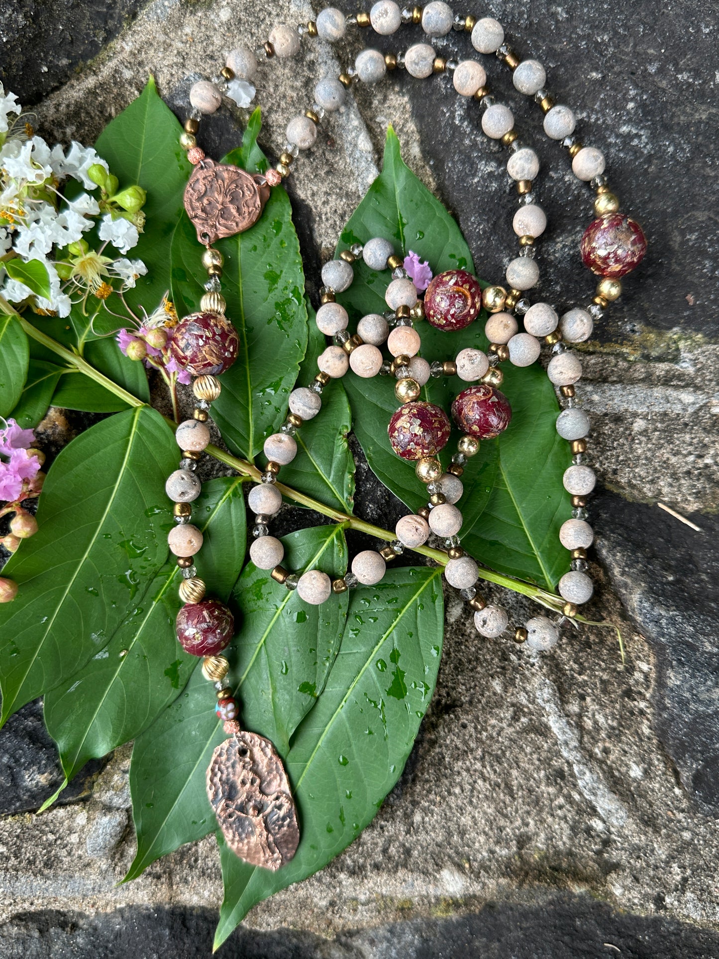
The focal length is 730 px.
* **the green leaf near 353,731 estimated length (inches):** 4
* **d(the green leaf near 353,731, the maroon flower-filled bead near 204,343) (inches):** 4
